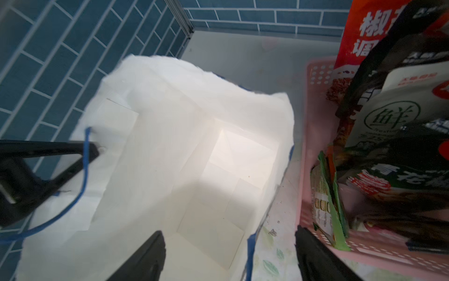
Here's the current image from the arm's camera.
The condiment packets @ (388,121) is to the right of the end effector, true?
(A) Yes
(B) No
A
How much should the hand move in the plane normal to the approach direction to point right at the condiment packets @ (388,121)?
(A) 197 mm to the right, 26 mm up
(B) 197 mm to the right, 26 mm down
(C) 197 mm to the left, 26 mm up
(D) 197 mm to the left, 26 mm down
A
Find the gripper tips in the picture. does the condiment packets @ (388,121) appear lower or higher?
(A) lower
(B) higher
B
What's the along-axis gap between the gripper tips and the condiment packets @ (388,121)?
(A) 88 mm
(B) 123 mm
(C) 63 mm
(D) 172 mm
B
